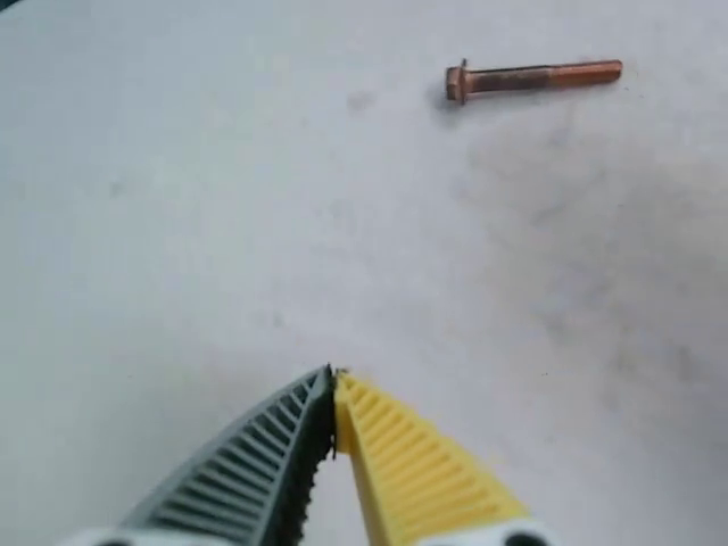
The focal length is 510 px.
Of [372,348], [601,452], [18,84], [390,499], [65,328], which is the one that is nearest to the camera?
[390,499]

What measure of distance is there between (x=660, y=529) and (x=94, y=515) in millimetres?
228

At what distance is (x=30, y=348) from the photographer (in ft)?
0.874

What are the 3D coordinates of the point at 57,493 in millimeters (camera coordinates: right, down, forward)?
(-144, 102, 239)

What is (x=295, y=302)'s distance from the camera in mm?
228

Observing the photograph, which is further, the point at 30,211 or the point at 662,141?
the point at 30,211

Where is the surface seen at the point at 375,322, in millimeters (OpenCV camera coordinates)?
(4, 21, 215)

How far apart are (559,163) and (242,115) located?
157 millimetres

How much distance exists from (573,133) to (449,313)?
0.296ft

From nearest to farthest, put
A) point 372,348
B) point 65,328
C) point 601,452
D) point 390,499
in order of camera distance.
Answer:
point 390,499 < point 601,452 < point 372,348 < point 65,328

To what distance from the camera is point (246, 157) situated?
25.8cm

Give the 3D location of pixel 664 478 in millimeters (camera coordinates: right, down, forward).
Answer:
(100, 69, 172)

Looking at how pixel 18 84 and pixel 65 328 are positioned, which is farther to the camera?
pixel 18 84

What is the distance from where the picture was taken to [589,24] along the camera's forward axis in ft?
0.731

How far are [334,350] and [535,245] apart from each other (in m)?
0.093

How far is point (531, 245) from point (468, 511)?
14.1 centimetres

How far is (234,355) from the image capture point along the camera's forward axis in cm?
23.0

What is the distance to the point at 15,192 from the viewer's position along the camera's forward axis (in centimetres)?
30.2

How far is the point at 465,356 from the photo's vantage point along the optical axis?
201mm

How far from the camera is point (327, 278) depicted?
0.744 feet

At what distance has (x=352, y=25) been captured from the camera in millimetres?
261

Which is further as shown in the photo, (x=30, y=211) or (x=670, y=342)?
(x=30, y=211)

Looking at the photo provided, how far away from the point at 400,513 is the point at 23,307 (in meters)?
0.270
